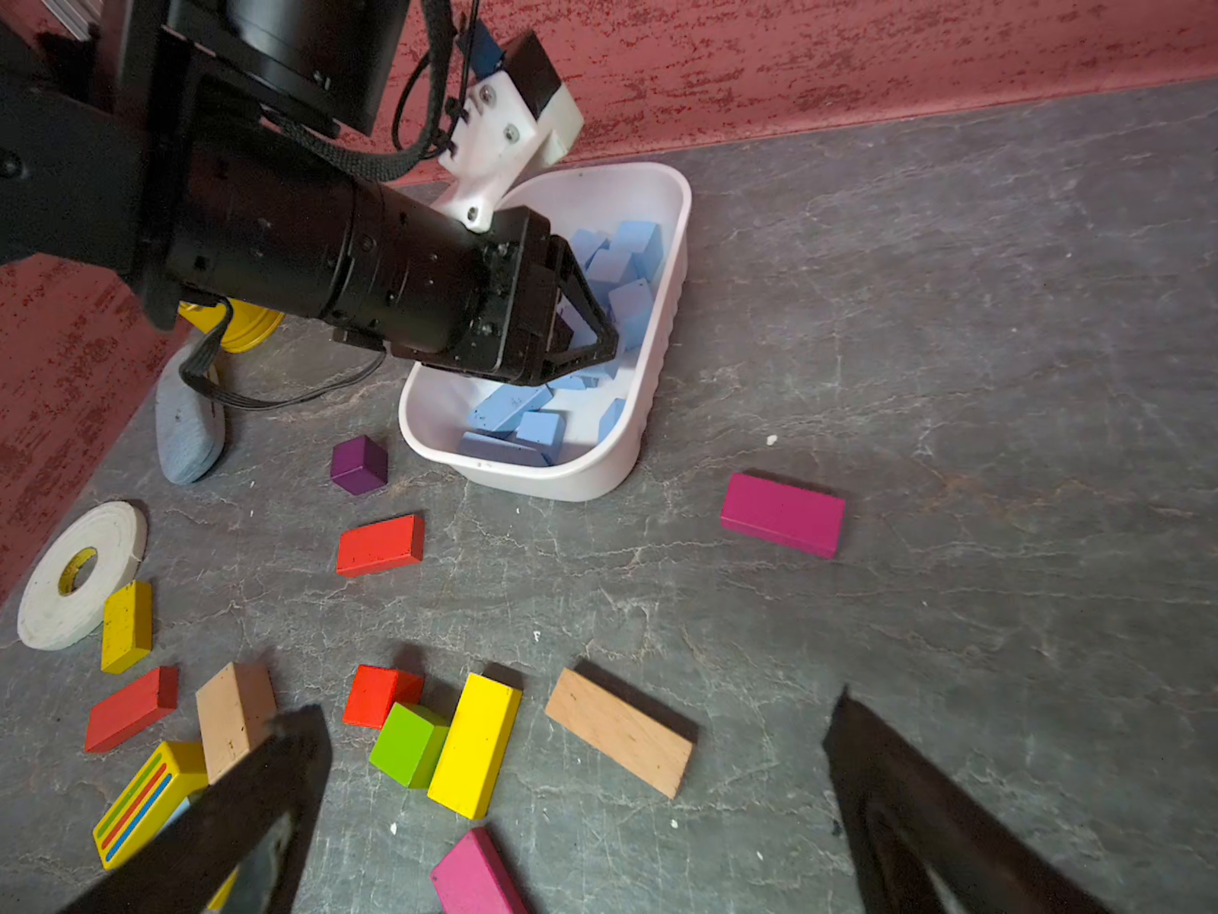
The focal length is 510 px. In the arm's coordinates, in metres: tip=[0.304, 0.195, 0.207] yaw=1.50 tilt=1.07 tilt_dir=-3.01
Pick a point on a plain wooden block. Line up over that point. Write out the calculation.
Plain wooden block: at (634, 740)
Going straight down, the gripper lands at: (709, 779)
Gap right in the image ~ -0.032 m
Gap up in the image ~ 0.015 m
Image right, in the arm's axes = (cos(yaw), sin(yaw)) = (cos(1.50), sin(1.50)) = (0.071, 0.997)
Image up, in the arm's axes = (-sin(yaw), cos(yaw)) = (-0.997, 0.071)
Move = gap right * image right + gap up * image up = -0.032 * (0.071, 0.997) + 0.015 * (-0.997, 0.071) = (-0.017, -0.031) m
Goal = tip + move = (0.304, 0.195) + (-0.017, -0.031) = (0.287, 0.164) m
Distance to move = sqrt((-0.017)**2 + (-0.031)**2) = 0.035 m
Lined up to begin with (within 0.02 m)? 0.035 >= 0.02, so no
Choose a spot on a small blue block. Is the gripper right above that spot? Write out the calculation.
Small blue block: at (543, 426)
Going straight down, the gripper lands at: (709, 779)
Gap right in the image ~ -0.084 m
Gap up in the image ~ 0.196 m
Image right, in the arm's axes = (cos(yaw), sin(yaw)) = (cos(1.50), sin(1.50)) = (0.071, 0.997)
Image up, in the arm's axes = (-sin(yaw), cos(yaw)) = (-0.997, 0.071)
Move = gap right * image right + gap up * image up = -0.084 * (0.071, 0.997) + 0.196 * (-0.997, 0.071) = (-0.201, -0.070) m
Goal = tip + move = (0.304, 0.195) + (-0.201, -0.070) = (0.103, 0.125) m
Distance to move = sqrt((-0.201)**2 + (-0.070)**2) = 0.213 m
Lined up (within 0.02 m)? 0.213 >= 0.02, so no
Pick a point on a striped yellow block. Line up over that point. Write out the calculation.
Striped yellow block: at (172, 775)
Going straight down, the gripper lands at: (709, 779)
Gap right in the image ~ -0.315 m
Gap up in the image ~ 0.000 m
Image right, in the arm's axes = (cos(yaw), sin(yaw)) = (cos(1.50), sin(1.50)) = (0.071, 0.997)
Image up, in the arm's axes = (-sin(yaw), cos(yaw)) = (-0.997, 0.071)
Move = gap right * image right + gap up * image up = -0.315 * (0.071, 0.997) + 0.000 * (-0.997, 0.071) = (-0.022, -0.314) m
Goal = tip + move = (0.304, 0.195) + (-0.022, -0.314) = (0.282, -0.119) m
Distance to move = sqrt((-0.022)**2 + (-0.314)**2) = 0.315 m
Lined up to begin with (within 0.02 m)? 0.315 >= 0.02, so no
